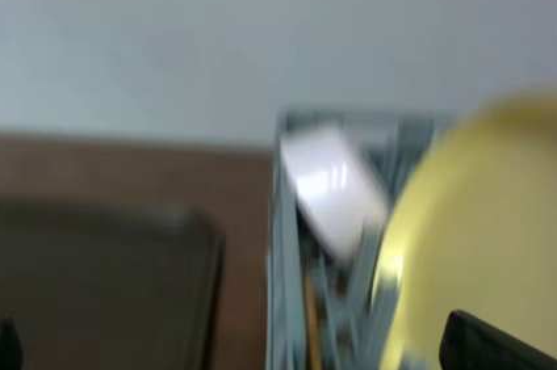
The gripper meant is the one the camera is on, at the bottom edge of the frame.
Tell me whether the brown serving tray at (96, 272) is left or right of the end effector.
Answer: Easy: left.
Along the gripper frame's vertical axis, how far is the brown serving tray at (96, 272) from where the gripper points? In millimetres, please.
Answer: The gripper should go 144 mm down.
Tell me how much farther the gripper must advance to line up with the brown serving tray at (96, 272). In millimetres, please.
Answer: 238 mm ahead.
